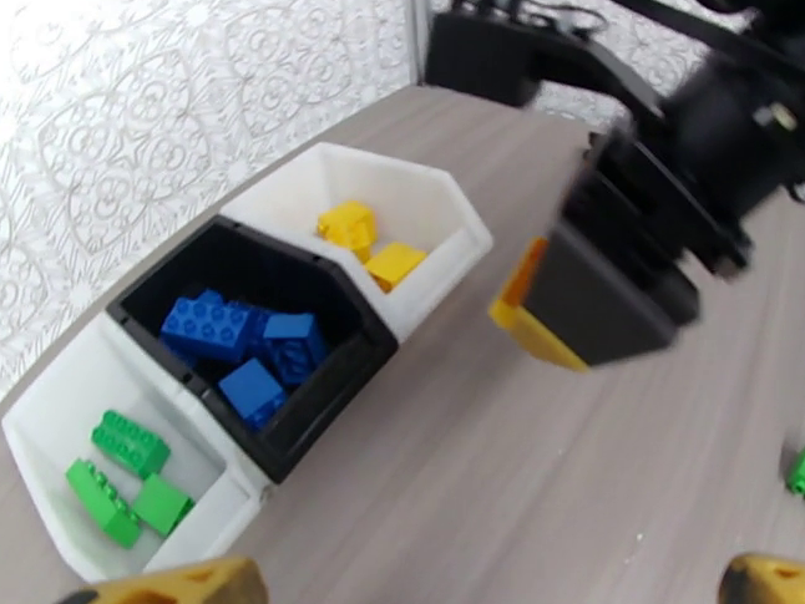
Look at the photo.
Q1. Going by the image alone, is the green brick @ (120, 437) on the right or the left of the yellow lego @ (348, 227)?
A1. left

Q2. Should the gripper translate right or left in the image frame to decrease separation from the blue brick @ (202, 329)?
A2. left

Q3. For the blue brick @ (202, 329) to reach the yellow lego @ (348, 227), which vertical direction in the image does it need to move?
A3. up

